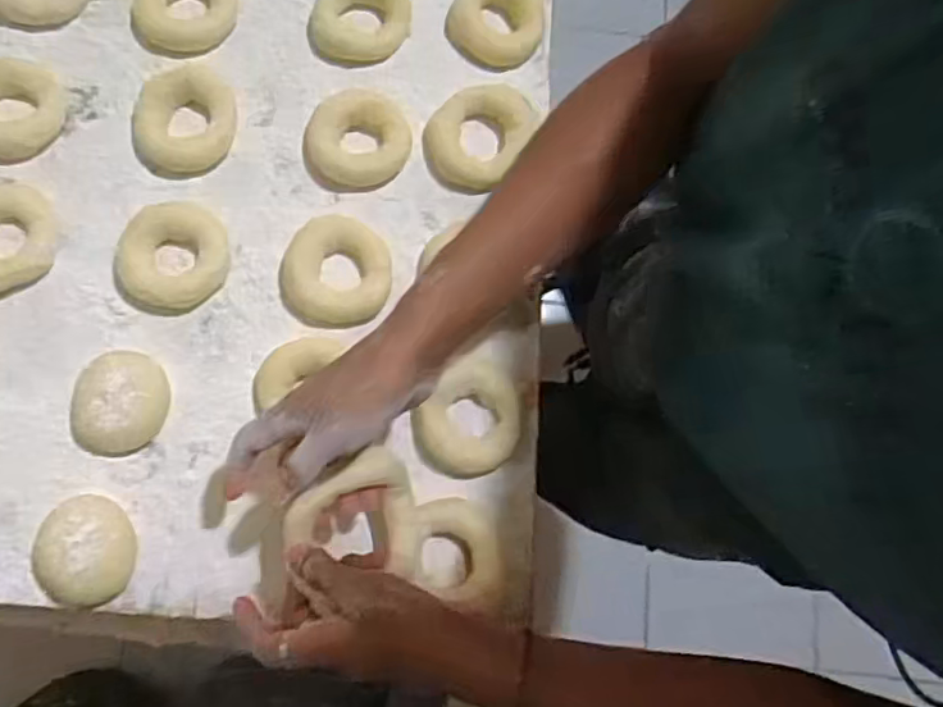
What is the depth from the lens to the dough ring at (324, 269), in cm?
50.7
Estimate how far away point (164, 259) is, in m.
0.499
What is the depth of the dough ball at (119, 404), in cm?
47.5
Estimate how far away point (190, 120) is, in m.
0.519
